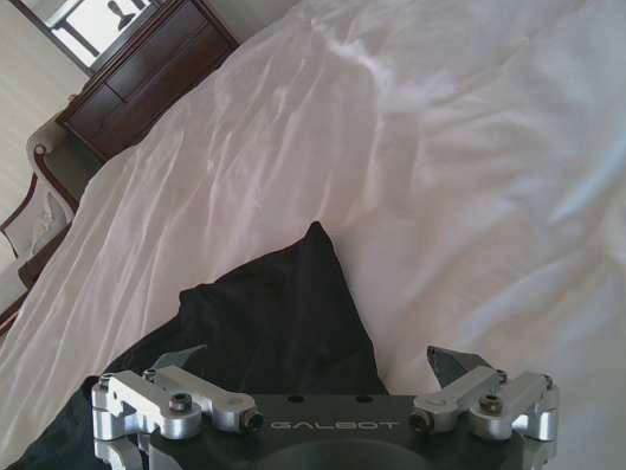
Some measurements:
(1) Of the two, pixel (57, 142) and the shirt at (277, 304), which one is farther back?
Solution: Pixel (57, 142)
